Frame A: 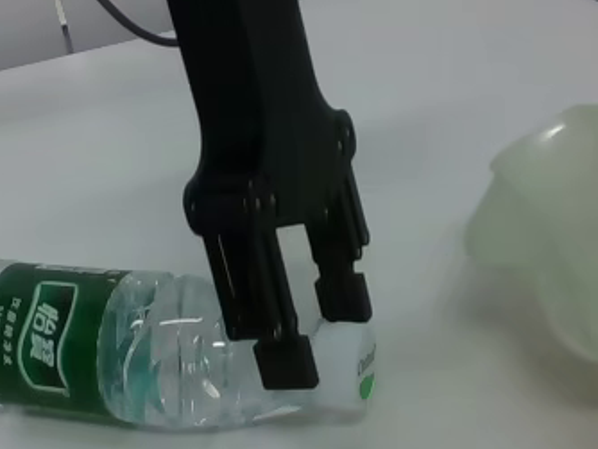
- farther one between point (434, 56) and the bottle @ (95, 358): point (434, 56)
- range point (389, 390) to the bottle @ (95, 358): 117mm
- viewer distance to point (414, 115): 655mm
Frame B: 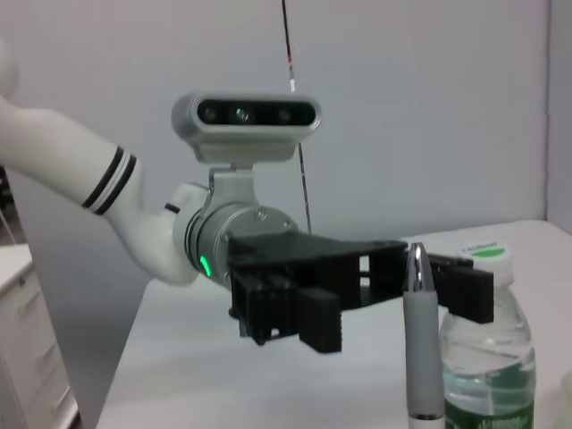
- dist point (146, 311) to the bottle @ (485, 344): 472mm
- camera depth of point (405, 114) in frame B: 777mm
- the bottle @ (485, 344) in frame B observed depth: 326mm
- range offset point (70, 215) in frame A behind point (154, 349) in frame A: 197mm
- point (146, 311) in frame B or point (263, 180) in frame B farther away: point (263, 180) in frame B
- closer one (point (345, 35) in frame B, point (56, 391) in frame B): point (345, 35) in frame B
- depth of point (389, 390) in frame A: 429mm
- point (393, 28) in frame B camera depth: 738mm
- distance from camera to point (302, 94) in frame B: 768mm
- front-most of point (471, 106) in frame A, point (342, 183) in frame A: point (342, 183) in frame A
